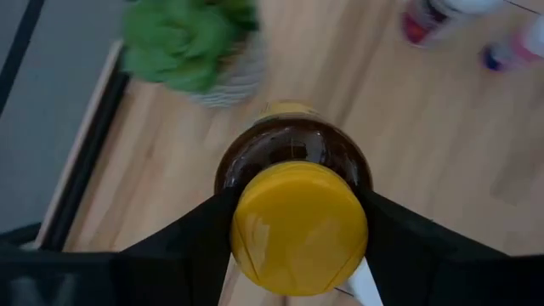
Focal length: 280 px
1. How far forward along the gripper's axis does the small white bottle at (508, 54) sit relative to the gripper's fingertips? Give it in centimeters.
21.9 centimeters
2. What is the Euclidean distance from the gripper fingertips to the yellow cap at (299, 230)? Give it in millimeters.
22 millimeters
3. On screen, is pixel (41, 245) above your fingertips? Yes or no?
no
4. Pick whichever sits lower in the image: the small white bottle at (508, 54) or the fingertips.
the fingertips
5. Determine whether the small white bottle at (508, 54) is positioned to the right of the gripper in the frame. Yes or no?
yes
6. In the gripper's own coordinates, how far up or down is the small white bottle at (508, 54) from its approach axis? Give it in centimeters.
5.8 centimeters up
